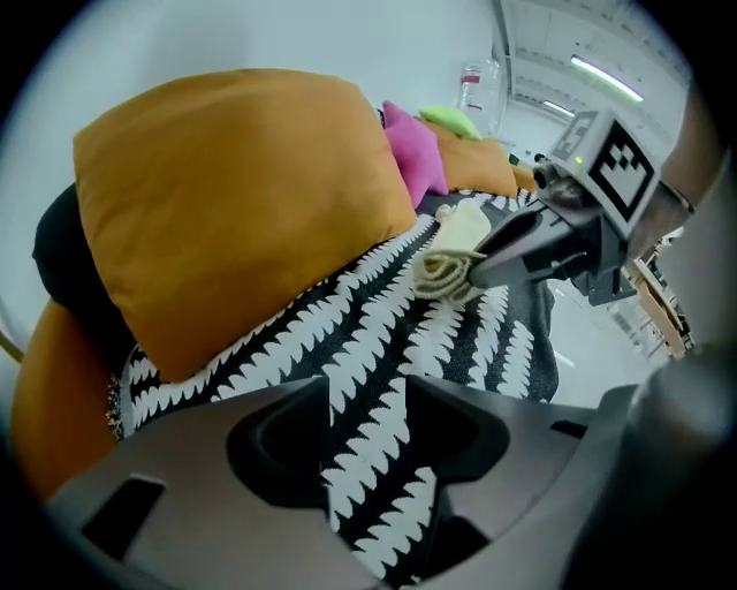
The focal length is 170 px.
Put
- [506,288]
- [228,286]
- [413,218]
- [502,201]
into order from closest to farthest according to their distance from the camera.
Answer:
[228,286], [506,288], [413,218], [502,201]

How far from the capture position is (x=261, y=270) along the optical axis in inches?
6.42

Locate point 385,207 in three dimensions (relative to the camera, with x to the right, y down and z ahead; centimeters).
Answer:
(3.1, -13.6, 26.3)

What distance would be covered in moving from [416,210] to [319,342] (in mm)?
462

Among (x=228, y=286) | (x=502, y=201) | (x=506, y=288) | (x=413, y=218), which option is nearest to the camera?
(x=228, y=286)

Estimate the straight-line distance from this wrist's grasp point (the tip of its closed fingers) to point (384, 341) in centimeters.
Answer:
8.0

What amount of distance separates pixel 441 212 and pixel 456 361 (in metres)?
0.365

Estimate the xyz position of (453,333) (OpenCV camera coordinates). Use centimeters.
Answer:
(10.8, 5.0, 20.0)

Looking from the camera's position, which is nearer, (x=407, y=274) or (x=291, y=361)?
(x=291, y=361)

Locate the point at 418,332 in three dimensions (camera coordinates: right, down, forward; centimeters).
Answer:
(6.2, 4.6, 19.7)

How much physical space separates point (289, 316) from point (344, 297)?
0.072m

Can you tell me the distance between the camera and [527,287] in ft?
0.891

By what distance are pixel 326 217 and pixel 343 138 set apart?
0.121m

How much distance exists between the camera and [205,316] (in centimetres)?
13.1

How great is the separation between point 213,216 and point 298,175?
3.89 inches

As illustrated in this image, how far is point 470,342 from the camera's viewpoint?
0.193 metres

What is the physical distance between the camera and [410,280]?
0.844 ft

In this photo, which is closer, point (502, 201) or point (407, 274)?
point (407, 274)

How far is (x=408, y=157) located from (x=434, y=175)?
11.6 cm

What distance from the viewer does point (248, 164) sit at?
130 millimetres

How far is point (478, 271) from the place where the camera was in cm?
15.1

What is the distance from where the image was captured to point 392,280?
25.6 centimetres

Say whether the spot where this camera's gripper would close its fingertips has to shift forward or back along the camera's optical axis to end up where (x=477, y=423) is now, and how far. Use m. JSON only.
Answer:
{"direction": "back", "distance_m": 0.066}

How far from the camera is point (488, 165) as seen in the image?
22.07 inches

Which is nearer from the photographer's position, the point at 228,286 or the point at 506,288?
the point at 228,286

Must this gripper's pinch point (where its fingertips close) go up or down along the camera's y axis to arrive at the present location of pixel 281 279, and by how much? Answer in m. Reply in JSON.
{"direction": "up", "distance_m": 0.069}

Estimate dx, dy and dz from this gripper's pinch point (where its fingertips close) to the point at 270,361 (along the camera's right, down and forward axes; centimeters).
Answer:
(-10.6, 1.7, 5.1)
